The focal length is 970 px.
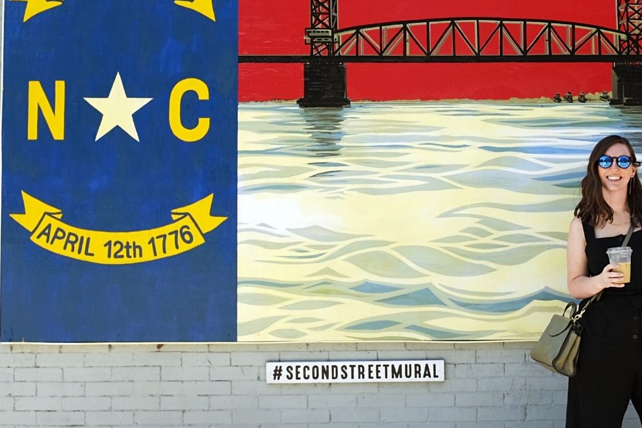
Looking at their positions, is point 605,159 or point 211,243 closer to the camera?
point 605,159

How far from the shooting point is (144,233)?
234 inches

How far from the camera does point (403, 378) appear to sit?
229 inches

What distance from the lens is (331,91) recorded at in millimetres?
5868

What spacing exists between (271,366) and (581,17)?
9.13 feet

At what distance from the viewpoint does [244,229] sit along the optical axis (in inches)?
231

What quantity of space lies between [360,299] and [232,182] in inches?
40.2

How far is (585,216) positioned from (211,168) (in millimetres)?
2224

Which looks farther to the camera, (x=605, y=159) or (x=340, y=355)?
(x=340, y=355)

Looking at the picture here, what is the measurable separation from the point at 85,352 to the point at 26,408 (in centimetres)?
47

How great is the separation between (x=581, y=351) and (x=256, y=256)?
1980 mm

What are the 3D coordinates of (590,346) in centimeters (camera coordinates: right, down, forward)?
(138, 69, 495)

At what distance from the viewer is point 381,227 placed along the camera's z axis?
19.0 ft

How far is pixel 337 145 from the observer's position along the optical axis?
583 cm

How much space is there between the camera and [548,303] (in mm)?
5685

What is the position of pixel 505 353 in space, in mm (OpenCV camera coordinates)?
(1089, 827, 5762)

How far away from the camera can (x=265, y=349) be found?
592 cm

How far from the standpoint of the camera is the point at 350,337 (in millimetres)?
5828

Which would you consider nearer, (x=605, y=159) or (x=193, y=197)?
(x=605, y=159)

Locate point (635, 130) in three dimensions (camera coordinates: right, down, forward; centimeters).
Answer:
(188, -49, 565)

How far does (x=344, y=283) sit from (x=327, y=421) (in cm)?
82
